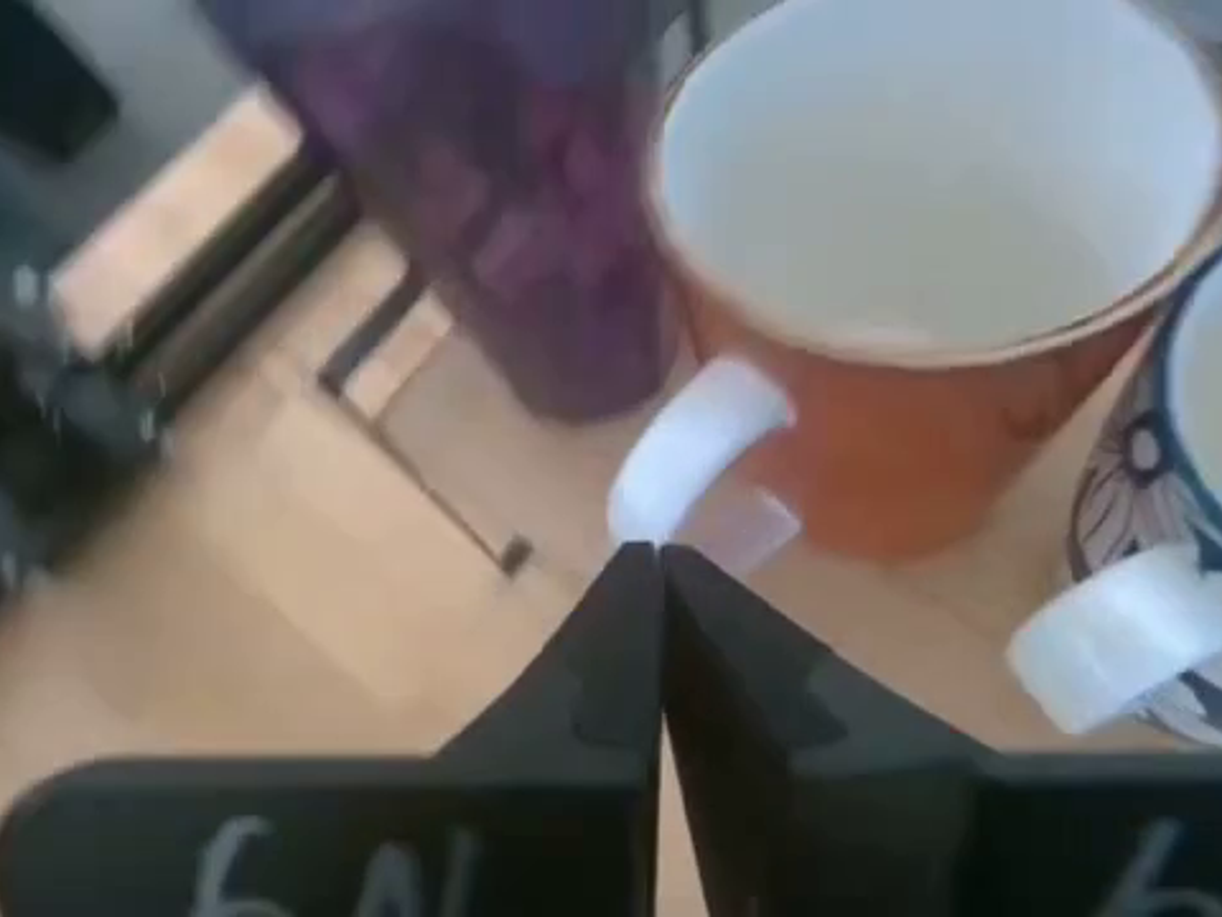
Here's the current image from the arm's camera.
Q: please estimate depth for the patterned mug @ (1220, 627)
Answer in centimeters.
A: 11.6 cm
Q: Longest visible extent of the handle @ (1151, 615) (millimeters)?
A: 32 mm
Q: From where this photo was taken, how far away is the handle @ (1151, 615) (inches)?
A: 4.6 in
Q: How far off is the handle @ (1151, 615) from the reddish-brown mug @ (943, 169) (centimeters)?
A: 8.2 cm
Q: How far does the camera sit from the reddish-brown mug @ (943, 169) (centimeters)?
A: 14.7 cm
